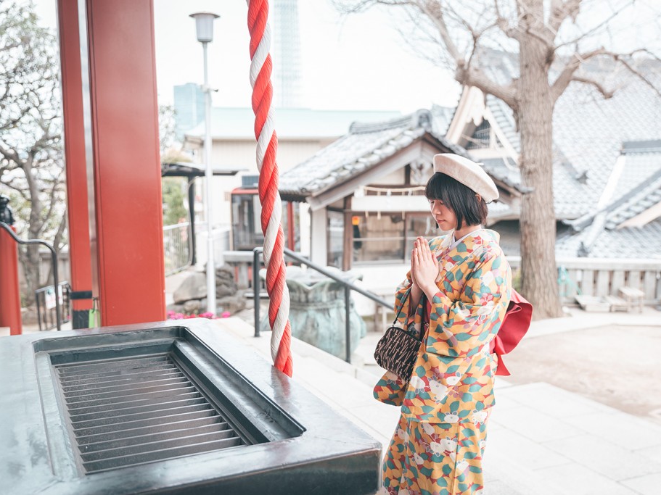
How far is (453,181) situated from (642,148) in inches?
548

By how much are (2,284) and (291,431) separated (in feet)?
16.2

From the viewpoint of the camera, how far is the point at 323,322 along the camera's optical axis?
7032 millimetres

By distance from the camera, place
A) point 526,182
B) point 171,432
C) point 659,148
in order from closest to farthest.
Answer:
1. point 171,432
2. point 526,182
3. point 659,148

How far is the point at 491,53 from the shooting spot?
686 inches

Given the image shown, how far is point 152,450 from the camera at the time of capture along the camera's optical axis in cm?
121

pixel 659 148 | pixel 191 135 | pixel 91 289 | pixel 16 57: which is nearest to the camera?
pixel 91 289

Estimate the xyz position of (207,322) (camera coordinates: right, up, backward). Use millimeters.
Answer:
(-421, -257, -2067)

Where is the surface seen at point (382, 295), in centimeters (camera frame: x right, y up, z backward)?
(99, -92, -1151)

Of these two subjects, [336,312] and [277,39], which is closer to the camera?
[336,312]

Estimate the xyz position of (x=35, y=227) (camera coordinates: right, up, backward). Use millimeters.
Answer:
(-3988, 265, -8136)

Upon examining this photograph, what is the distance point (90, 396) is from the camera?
1.52 metres

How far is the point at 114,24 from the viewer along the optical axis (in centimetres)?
271

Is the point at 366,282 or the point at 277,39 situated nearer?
the point at 366,282

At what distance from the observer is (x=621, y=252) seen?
1244 cm

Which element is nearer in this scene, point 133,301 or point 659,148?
point 133,301

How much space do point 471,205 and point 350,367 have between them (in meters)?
2.93

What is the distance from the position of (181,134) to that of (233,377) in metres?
22.3

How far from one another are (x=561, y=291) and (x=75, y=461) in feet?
39.1

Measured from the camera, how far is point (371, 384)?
4978 mm

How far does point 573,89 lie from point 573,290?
7.11 metres

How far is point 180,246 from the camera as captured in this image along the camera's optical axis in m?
14.9

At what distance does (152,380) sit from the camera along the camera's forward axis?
1664 mm
